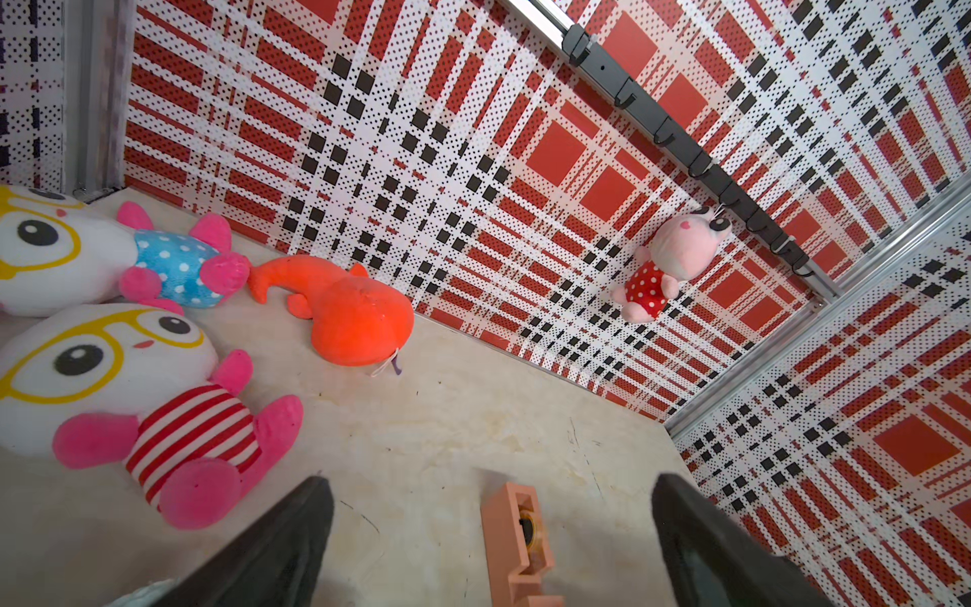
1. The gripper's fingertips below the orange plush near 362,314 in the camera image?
yes
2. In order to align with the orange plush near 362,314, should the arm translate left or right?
left
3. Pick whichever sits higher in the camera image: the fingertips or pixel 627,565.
the fingertips
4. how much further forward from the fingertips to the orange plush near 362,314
29.8 centimeters
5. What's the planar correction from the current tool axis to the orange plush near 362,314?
left 15.5 centimeters and down 11.3 centimeters
